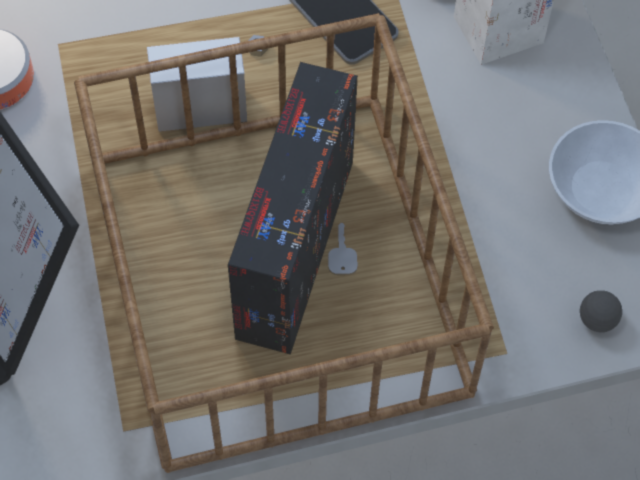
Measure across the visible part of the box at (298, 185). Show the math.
Actual size: about 26.6 cm
Endpoints: (248, 342), (336, 70)
Apparent size = sqrt((336 - 248)^2 + (342 - 70)^2) = 286 px
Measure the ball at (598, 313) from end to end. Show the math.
Actual size: about 3.9 cm
Endpoints: (586, 326), (615, 296)
Apparent size = sqrt((615 - 586)^2 + (326 - 296)^2) = 42 px
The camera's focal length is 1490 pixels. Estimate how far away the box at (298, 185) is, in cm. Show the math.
Distance = focal length * actual size / apparent size = 1490 * 26.6 / 286 = 138.6 cm
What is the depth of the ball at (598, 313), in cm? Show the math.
Distance = focal length * actual size / apparent size = 1490 * 3.9 / 42 = 138.4 cm
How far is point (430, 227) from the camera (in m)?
1.378
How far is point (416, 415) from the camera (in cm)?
137.1
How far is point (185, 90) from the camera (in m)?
1.418
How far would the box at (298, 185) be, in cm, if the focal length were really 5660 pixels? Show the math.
Distance = focal length * actual size / apparent size = 5660 * 26.6 / 286 = 526.4 cm
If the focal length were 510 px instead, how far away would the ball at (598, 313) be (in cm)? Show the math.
Distance = focal length * actual size / apparent size = 510 * 3.9 / 42 = 47.4 cm
